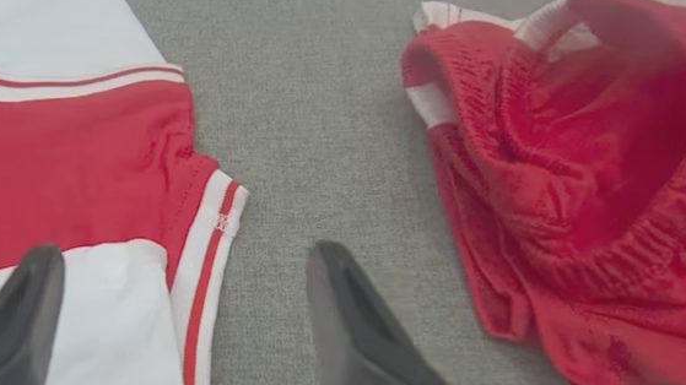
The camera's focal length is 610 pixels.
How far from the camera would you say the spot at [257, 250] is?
20.3 cm

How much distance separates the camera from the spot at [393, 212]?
21.9 cm

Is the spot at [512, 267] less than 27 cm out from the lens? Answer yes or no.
yes

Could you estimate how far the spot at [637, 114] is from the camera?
21.7 cm

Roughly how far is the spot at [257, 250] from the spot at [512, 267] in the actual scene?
7.7 cm

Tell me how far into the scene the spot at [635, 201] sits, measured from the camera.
19.1 cm

